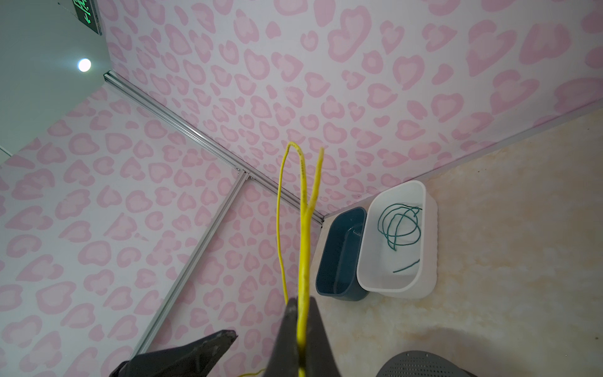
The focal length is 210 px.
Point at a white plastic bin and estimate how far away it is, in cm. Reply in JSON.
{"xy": [421, 279], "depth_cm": 37.0}
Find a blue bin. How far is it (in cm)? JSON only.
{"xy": [338, 284], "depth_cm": 62.6}
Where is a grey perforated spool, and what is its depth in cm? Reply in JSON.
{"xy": [413, 363], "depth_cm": 30.6}
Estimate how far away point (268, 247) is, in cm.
85.7
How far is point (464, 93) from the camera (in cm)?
41.5
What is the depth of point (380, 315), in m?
0.465
